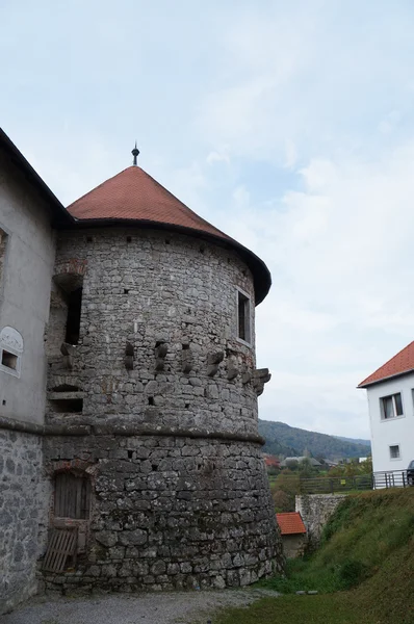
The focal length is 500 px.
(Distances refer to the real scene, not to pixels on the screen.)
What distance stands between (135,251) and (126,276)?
21.8 inches

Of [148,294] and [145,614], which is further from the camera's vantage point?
[148,294]

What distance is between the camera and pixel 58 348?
9281 millimetres

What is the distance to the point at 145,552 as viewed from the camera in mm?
8148

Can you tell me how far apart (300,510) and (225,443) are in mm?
9890

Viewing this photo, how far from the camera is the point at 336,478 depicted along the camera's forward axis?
19.5 metres

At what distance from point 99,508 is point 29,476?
1243 millimetres

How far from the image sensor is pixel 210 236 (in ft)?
33.1

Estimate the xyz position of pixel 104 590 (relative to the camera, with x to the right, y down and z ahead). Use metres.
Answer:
(-1.60, 4.36, 7.85)

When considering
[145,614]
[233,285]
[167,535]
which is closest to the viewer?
[145,614]

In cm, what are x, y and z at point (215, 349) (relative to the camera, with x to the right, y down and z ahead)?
(17, 75, 989)

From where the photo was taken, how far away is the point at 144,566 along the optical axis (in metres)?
8.07

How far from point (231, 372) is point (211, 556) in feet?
10.9

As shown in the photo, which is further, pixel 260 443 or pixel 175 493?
pixel 260 443

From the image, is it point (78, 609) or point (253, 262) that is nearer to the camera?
point (78, 609)

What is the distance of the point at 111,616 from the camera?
691 cm

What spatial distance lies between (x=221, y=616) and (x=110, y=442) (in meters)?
3.17

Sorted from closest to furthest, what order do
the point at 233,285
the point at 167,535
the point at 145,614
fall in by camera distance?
the point at 145,614 < the point at 167,535 < the point at 233,285

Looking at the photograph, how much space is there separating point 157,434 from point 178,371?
47.2 inches

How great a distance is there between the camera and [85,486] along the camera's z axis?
28.1 ft

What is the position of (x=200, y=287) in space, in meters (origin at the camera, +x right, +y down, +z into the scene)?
(-0.14, -0.49, 10.03)

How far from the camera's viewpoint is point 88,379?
29.3ft

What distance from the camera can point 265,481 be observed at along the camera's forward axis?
10.9 m
